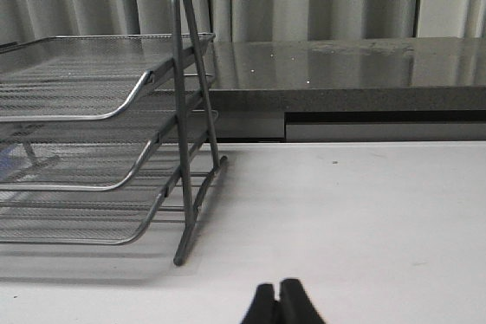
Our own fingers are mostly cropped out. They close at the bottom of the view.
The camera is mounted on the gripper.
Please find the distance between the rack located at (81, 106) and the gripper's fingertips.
I estimate 14.5 in.

